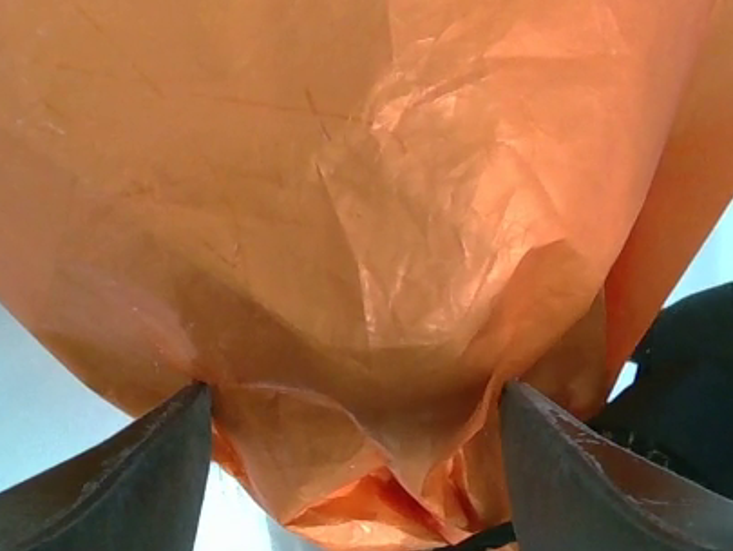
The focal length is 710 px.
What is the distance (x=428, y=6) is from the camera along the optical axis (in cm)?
11.2

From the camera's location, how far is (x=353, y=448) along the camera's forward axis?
0.440ft

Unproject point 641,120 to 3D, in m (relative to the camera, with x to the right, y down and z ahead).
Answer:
(0.054, -0.030, 0.138)

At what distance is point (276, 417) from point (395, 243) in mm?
44

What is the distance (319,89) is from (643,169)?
0.071 m

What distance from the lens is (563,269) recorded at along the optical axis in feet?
0.437

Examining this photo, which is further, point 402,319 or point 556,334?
point 556,334

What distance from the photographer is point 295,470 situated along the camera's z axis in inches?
5.44

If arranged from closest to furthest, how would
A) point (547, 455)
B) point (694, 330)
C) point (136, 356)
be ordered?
point (547, 455), point (136, 356), point (694, 330)

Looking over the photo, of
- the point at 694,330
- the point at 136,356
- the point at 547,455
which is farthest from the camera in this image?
the point at 694,330

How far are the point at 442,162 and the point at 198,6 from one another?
1.76 inches

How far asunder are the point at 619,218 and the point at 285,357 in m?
0.072

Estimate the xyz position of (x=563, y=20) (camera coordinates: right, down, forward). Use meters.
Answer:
(0.034, -0.043, 0.122)

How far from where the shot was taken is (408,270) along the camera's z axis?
118 mm

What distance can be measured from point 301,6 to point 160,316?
0.057m

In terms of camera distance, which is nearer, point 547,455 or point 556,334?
point 547,455

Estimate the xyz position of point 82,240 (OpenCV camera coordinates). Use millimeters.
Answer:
(-47, -6, 118)

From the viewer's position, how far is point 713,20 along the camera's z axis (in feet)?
0.540

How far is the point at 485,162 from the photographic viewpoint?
119mm

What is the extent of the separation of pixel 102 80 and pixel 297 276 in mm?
43

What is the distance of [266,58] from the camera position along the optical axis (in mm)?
111

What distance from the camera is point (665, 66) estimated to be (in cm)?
14.1
